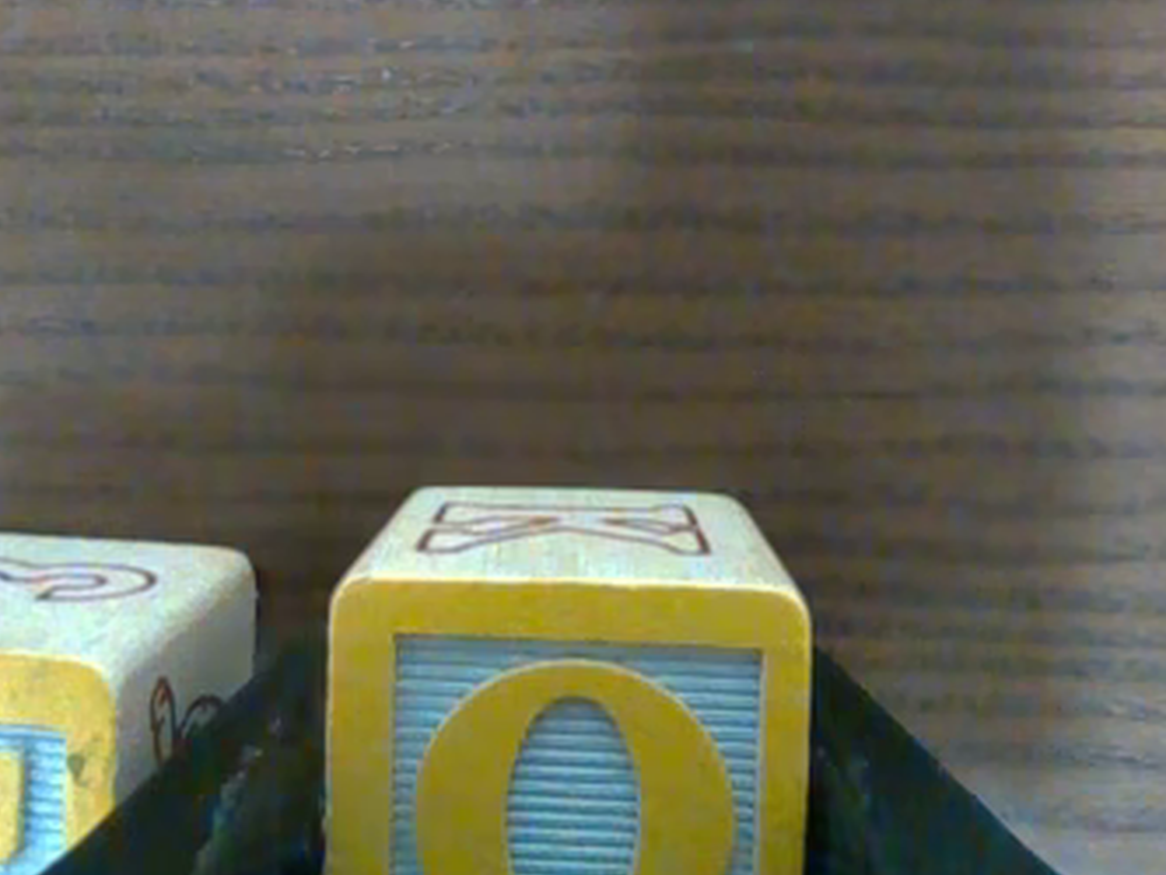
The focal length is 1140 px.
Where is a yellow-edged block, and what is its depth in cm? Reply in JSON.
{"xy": [572, 624], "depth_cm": 7.1}
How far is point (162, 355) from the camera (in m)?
0.100
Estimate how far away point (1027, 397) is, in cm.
9.7
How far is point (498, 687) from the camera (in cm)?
7.1
